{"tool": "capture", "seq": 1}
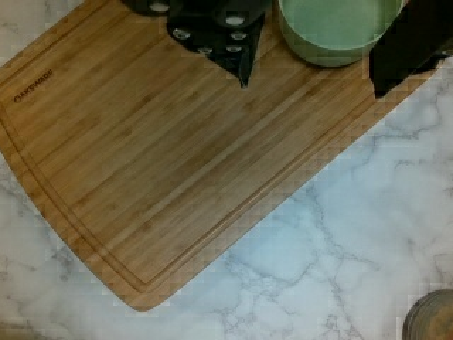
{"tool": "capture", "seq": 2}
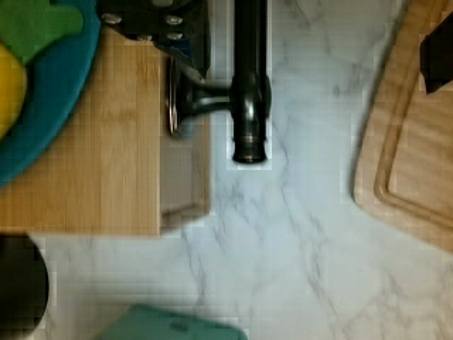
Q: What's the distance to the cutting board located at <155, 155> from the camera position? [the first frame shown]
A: 44.1 cm.
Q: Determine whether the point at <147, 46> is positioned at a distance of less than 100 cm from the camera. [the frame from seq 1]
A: Yes.
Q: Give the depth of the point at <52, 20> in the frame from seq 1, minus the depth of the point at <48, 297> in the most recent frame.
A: 6.9 cm.
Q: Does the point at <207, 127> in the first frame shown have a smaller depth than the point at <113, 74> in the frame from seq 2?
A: No.
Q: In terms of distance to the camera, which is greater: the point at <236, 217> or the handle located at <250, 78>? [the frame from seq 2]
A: The point at <236, 217>.
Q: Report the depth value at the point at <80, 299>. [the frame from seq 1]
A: 43.3 cm.
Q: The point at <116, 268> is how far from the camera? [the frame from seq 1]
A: 42.1 cm.
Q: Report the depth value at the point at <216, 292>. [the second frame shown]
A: 38.1 cm.
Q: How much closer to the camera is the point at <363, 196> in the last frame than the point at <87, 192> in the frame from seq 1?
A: 9.6 cm.
